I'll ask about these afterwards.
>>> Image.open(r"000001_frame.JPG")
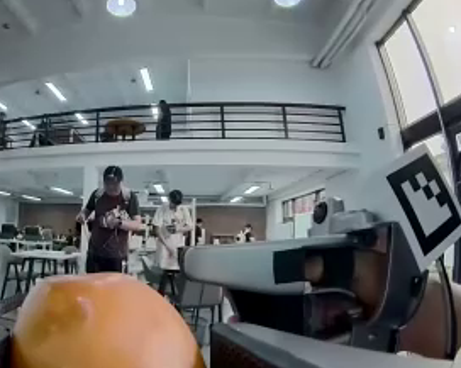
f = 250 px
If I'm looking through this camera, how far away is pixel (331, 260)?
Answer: 0.18 m.
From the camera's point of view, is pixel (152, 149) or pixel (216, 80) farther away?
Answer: Pixel (216, 80).
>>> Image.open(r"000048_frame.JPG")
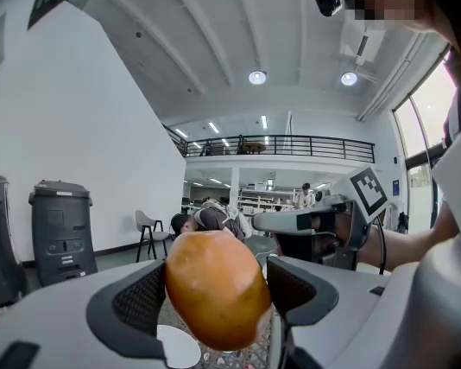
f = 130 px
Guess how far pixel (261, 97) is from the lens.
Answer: 5.05 m.
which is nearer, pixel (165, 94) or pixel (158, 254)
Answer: Pixel (158, 254).
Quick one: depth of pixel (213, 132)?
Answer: 8.26 m.
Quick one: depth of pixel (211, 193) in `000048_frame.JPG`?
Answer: 8.28 m.
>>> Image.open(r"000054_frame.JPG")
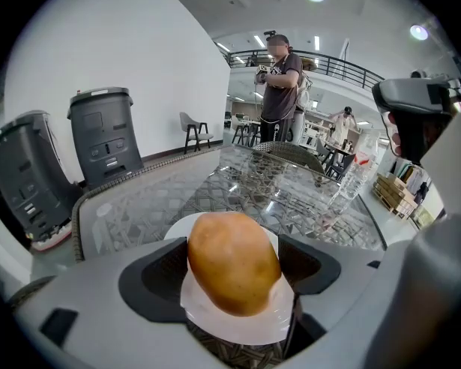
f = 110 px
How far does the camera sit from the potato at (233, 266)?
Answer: 0.08 m.
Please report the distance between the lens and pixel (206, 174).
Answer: 0.30 m.
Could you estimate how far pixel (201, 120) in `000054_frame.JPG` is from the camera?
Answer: 2.29 m.
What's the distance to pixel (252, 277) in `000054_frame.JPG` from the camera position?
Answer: 0.08 m.
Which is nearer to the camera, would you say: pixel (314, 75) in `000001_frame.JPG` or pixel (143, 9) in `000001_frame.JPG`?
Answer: Pixel (143, 9) in `000001_frame.JPG`.
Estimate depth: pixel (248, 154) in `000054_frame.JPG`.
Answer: 0.46 m.
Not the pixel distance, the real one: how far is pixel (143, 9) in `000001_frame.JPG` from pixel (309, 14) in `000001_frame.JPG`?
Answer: 3.74 m.
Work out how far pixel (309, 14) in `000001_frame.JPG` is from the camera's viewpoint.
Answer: 5.81 m.
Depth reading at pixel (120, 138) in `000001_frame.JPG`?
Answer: 5.53 m.
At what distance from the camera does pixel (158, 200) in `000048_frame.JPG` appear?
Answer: 2.52 m.
